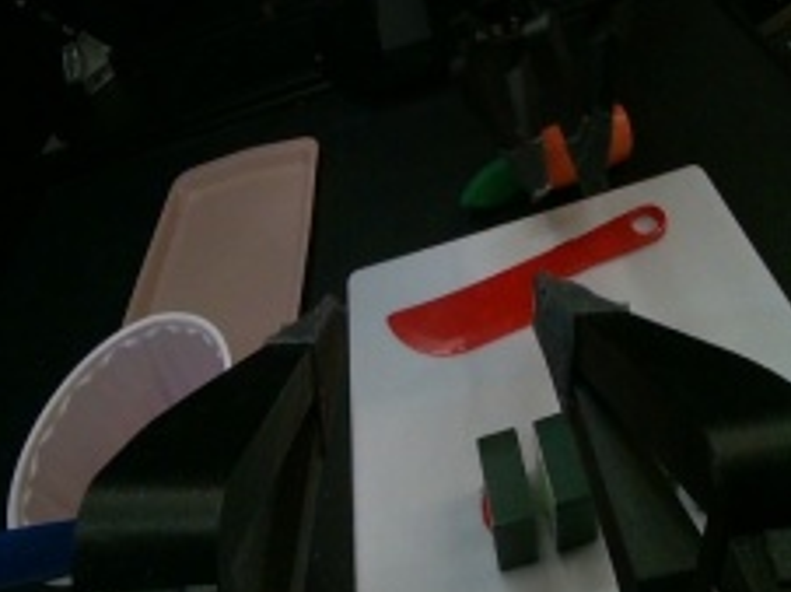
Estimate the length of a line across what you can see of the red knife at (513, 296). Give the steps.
Physical size ≈ 17.1 cm
Edges: (408, 342), (668, 230)
Apparent size = √((668 - 408)² + (342 - 230)²) = 283 px
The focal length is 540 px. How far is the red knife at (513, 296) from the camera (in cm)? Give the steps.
Depth = focal length × physical size / apparent size = 540 × 17.1 / 283 = 32.6 cm
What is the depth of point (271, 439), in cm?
8.8
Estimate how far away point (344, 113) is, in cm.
50.0
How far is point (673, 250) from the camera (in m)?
0.331
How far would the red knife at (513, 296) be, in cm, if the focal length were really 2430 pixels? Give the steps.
Depth = focal length × physical size / apparent size = 2430 × 17.1 / 283 = 146.8 cm
